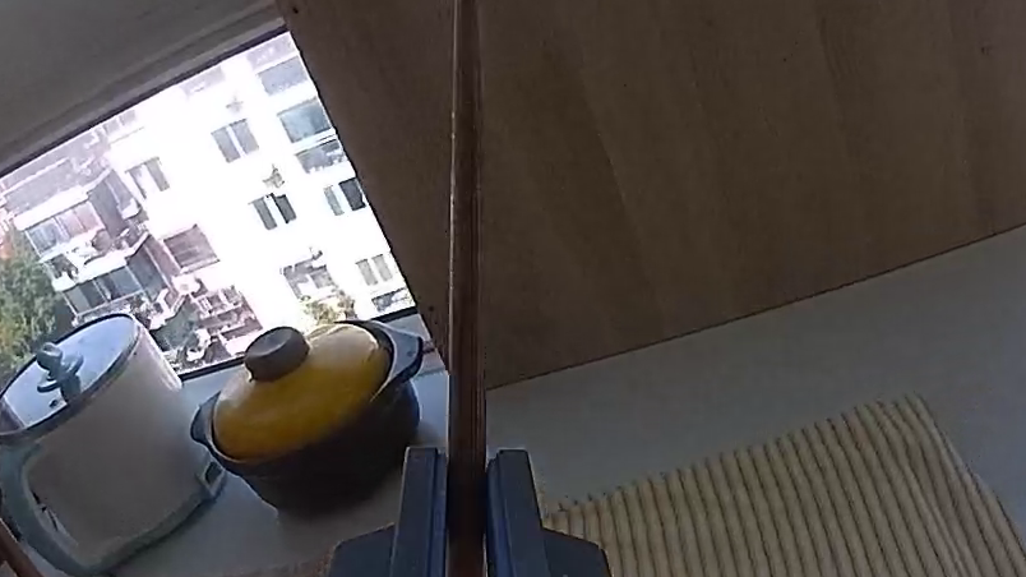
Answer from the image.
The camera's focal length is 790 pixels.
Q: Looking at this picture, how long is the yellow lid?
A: 14.0 cm
